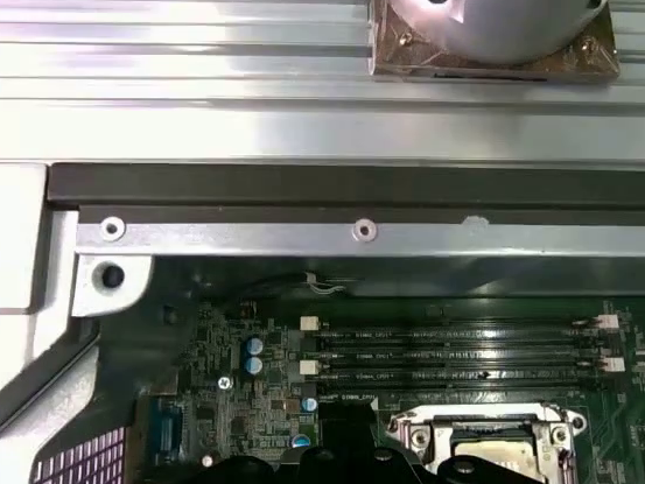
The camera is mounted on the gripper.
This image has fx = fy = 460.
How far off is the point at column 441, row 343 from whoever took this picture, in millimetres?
approximately 239 millimetres
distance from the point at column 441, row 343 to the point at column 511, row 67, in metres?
approximately 0.189 metres
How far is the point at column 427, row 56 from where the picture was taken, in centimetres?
approximately 29.8 centimetres
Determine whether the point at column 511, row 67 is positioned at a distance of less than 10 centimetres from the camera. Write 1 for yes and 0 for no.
0
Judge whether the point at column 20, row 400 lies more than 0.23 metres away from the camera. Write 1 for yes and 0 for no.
0
